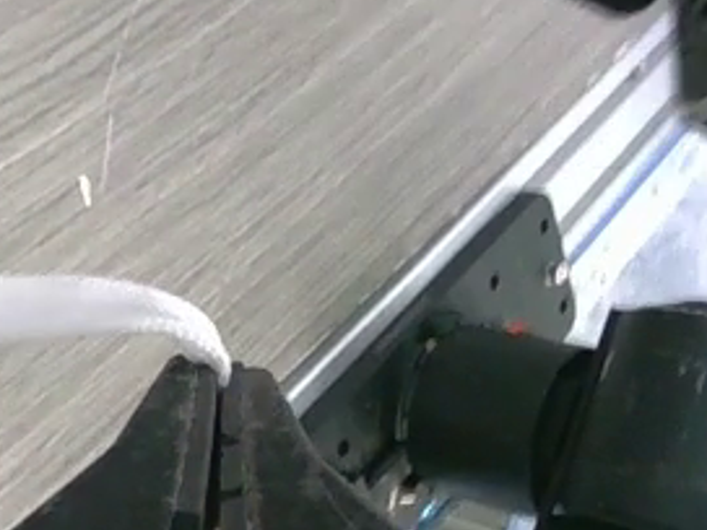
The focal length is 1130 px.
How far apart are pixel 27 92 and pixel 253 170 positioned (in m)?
0.09

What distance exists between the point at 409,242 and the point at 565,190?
11.1cm

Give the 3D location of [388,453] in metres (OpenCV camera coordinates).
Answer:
(0.011, 0.067, 0.403)

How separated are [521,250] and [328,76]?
0.13 m

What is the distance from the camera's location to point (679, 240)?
58.8cm

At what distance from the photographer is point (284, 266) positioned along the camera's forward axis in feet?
1.21

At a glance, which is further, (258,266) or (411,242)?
(411,242)

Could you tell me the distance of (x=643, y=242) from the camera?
555 mm

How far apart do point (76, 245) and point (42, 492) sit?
0.226ft

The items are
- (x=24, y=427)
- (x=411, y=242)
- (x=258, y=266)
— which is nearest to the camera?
(x=24, y=427)

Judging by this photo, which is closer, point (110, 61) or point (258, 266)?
point (110, 61)

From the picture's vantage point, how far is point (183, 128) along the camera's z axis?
1.068 feet

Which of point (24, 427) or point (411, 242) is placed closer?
point (24, 427)

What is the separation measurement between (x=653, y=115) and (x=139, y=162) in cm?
31.4

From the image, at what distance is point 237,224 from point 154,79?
0.06 metres

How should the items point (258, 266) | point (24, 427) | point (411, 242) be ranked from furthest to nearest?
1. point (411, 242)
2. point (258, 266)
3. point (24, 427)

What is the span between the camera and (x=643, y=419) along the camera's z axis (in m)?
0.33

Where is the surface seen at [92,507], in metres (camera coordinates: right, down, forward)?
(-0.022, 0.021, 0.094)

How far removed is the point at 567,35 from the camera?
485 mm

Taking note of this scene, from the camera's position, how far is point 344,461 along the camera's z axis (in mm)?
389

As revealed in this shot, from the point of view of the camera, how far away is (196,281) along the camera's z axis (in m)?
0.34

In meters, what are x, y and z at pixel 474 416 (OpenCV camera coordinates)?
(0.039, 0.050, 0.381)

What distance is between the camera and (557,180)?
0.49 metres
